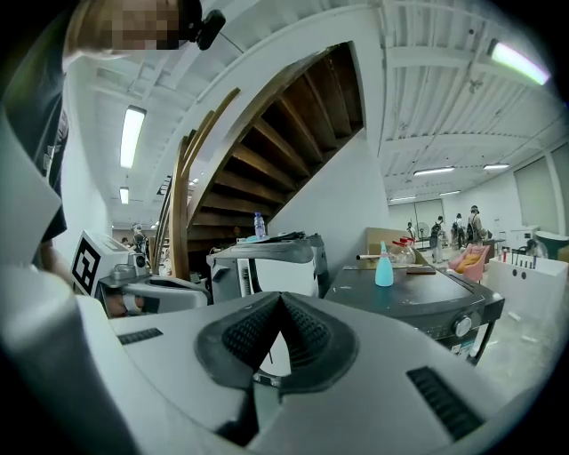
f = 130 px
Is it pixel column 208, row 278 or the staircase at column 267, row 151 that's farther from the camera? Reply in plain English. Pixel column 208, row 278 is further.
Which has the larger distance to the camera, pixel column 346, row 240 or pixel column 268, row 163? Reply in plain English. Pixel column 346, row 240.
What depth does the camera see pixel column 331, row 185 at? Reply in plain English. About 1.79 metres.
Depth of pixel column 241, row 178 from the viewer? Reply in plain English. Looks like 1.34 metres.
